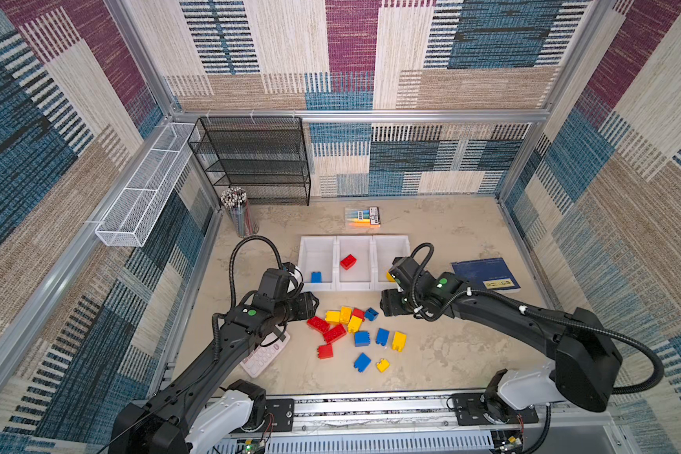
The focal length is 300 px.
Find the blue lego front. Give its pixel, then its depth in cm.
(361, 363), 82.3 cm
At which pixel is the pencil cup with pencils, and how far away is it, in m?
(236, 201), 0.977 m
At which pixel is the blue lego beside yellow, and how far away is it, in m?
(383, 334), 0.872 m
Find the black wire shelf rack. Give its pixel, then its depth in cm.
(264, 158), 111.2 cm
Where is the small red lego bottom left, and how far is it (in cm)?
(324, 351), 84.6 cm
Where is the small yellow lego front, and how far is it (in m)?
(383, 365), 0.814 m
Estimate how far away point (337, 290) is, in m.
0.937
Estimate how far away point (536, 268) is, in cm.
105.9
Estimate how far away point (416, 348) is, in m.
0.854
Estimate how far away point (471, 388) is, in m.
0.805
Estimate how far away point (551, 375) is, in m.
0.485
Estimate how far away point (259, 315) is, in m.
0.585
